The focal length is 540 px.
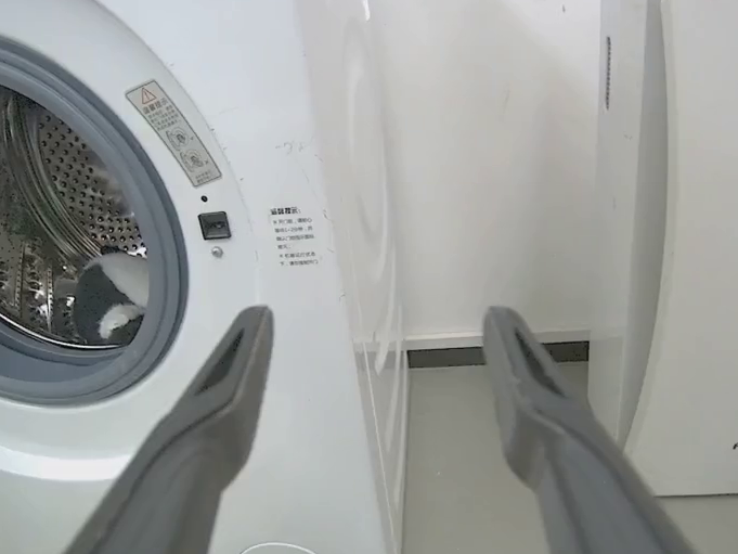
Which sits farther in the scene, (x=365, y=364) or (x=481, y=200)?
(x=481, y=200)

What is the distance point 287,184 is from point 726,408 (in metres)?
0.566

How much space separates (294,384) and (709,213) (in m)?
0.424

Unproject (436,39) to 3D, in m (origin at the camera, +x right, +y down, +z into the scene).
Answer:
(0.101, -0.360, 0.812)

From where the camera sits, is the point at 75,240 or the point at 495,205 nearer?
the point at 75,240

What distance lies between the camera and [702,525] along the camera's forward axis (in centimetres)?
64.6

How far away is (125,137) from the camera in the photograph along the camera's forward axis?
40.5 cm

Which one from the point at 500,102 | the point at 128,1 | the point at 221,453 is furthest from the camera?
the point at 500,102

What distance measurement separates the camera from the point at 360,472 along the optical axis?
19.26 inches

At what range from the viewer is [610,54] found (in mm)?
592

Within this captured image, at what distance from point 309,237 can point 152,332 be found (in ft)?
0.601

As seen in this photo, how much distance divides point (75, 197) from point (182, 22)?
436 millimetres

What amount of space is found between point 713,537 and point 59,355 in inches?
31.64

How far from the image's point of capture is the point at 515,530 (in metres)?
0.683

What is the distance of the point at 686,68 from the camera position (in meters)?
0.465

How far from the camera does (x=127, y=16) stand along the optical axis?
351 mm

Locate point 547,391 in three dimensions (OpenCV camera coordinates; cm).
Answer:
(3.0, 1.9, 8.9)

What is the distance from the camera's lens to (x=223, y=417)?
0.271ft

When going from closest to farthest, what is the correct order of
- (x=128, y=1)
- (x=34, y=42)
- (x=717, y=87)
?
(x=128, y=1) → (x=34, y=42) → (x=717, y=87)

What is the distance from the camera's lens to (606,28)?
0.599 m

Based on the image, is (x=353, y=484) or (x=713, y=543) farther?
(x=713, y=543)

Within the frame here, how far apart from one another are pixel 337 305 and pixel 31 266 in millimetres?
488

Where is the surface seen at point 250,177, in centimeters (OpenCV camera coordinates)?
(-8.5, -7.2, 38.5)
